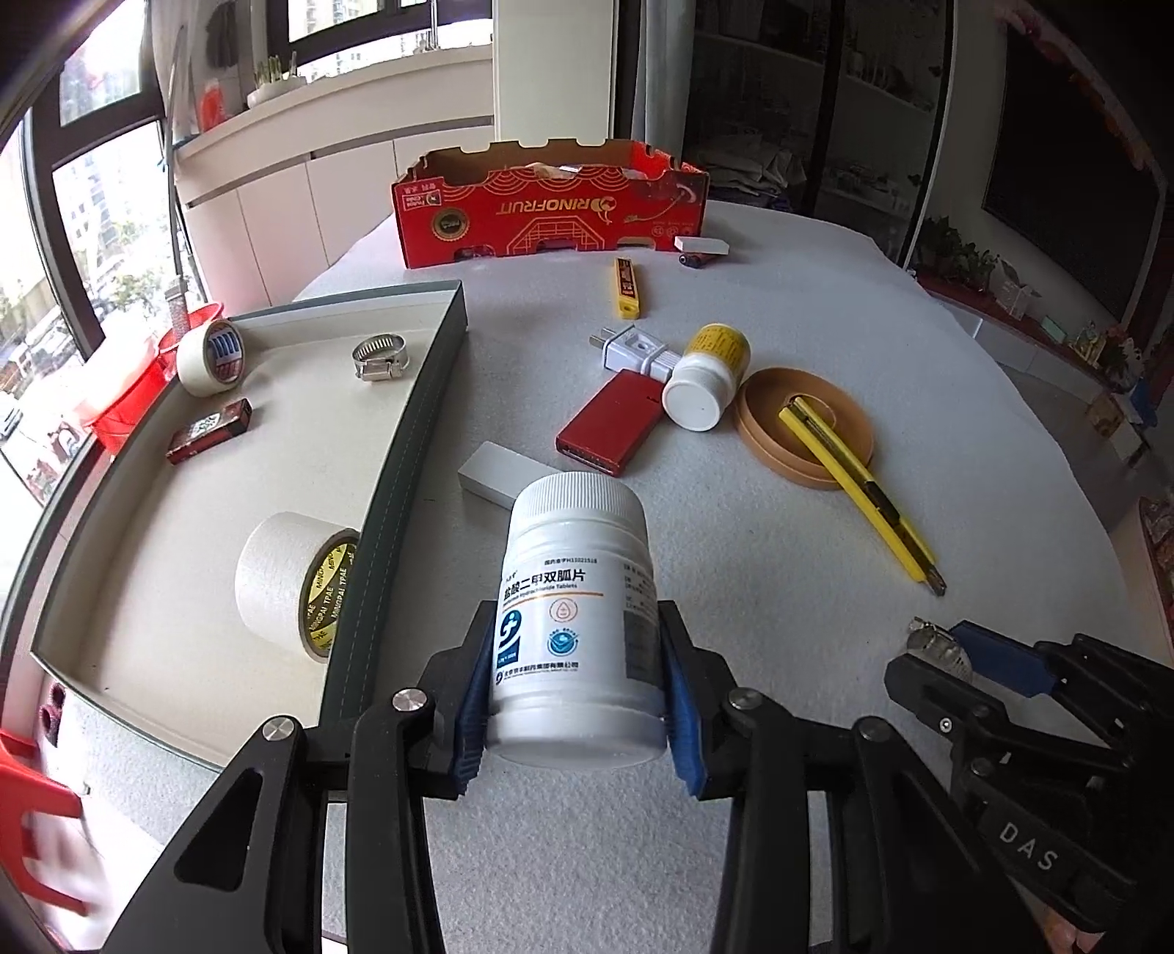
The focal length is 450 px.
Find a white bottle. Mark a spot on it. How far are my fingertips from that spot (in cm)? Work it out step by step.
Where the fingertips would meet: at (575, 618), depth ≈ 13.1 cm
White bottle: at (577, 697), depth ≈ 7.9 cm
Ahead = object depth - fingertip depth = 7.9 - 13.1 = -5.2 cm
Right of the fingertips ≈ 0.0 cm
Down from the fingertips ≈ 0.2 cm
Straight-line distance = √(ahead² + right² + down²) = √((-5.2)² + 0.0² + 0.2²) = 5.2 cm
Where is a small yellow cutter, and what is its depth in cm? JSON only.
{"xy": [797, 415], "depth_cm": 19.6}
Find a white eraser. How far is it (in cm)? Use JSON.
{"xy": [495, 472], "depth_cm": 19.3}
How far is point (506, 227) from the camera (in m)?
0.350
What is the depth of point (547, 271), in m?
0.350
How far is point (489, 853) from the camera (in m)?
0.108
